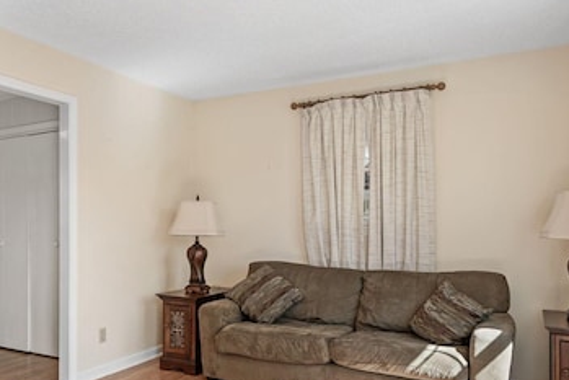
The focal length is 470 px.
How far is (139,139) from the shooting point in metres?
4.28

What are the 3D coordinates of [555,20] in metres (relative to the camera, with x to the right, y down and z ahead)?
(1.69, -1.05, 3.06)

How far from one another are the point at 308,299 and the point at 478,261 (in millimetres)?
1333

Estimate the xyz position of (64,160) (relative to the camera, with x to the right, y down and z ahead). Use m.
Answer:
(-1.70, -0.21, 3.67)

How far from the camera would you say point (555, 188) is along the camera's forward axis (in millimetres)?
3397

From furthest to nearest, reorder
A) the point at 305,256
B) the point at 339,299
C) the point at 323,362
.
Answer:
the point at 305,256, the point at 339,299, the point at 323,362

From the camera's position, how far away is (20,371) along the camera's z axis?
3.84 meters

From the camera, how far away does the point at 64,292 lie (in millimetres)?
3604

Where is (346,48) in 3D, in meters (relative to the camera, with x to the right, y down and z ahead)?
(0.45, -1.02, 3.55)

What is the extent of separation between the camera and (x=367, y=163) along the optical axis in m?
3.98

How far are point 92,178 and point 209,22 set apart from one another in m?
1.61

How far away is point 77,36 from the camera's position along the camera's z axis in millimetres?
3342

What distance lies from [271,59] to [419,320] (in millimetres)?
2235

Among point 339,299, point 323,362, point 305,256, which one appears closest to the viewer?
point 323,362

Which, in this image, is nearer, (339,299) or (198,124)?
(339,299)

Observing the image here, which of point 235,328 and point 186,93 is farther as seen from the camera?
point 186,93

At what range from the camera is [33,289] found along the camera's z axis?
436 centimetres

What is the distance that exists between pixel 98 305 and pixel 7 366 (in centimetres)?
107

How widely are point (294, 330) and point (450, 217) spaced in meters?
1.54

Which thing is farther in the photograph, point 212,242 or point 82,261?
point 212,242

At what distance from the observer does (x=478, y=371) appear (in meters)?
2.59

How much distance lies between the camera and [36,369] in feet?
12.8

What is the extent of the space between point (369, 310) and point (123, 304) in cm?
212
